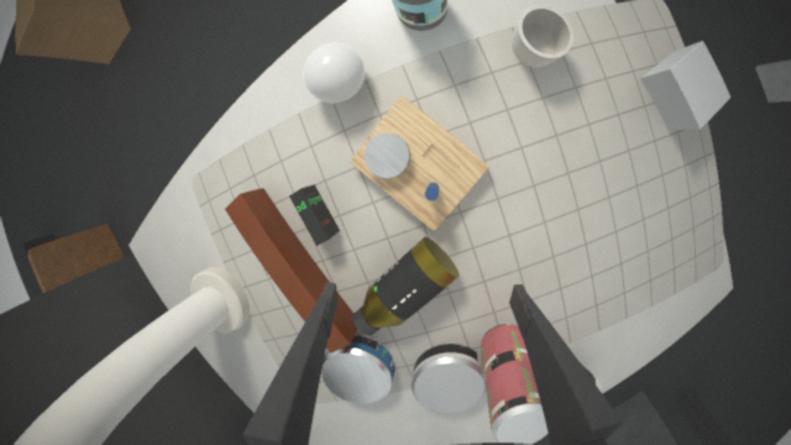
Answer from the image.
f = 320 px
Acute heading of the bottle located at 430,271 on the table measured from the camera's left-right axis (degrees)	46
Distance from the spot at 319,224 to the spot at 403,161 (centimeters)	9.8
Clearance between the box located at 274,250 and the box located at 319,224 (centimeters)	3.1
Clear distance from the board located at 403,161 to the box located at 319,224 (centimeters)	4.9
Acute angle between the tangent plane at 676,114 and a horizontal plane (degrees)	90
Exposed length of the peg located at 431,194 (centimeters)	4.0
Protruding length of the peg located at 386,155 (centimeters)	1.4
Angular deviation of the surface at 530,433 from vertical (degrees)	90
